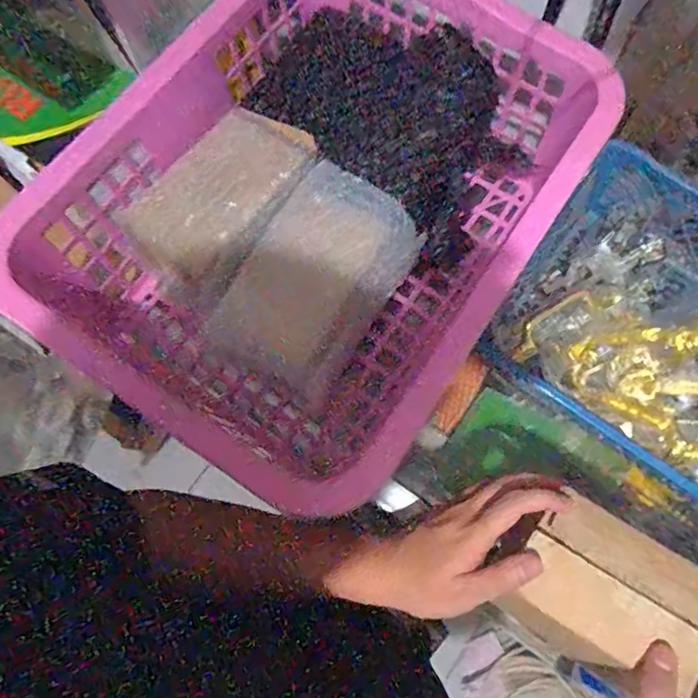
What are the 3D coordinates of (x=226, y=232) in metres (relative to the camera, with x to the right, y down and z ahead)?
(-0.098, -0.092, 0.457)

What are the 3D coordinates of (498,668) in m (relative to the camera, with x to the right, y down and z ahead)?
(0.339, 0.727, 1.232)

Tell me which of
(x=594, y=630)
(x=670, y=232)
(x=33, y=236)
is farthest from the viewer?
(x=670, y=232)

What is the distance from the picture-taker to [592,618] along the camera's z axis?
0.35m

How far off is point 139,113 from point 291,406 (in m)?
0.26

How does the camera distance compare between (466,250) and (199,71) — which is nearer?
(199,71)

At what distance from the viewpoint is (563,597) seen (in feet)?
1.16

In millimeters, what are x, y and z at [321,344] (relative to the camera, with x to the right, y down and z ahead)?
(-23, -4, 490)

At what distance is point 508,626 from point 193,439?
1085mm

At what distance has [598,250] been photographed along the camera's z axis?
488 mm

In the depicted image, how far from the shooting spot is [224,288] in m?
0.45

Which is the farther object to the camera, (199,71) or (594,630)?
(199,71)

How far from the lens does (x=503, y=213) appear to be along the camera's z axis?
51.9 centimetres

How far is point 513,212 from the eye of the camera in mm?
519

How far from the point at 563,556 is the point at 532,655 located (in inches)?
41.67

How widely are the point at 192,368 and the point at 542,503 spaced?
28.8 centimetres

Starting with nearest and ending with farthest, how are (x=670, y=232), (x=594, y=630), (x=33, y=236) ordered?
1. (x=594, y=630)
2. (x=33, y=236)
3. (x=670, y=232)

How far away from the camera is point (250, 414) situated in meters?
0.50

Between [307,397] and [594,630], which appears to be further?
[307,397]

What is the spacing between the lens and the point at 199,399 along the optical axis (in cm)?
47.9

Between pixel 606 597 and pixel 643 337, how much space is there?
0.704 ft

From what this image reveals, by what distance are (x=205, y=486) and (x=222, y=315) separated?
0.538 feet

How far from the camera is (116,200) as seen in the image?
450 mm
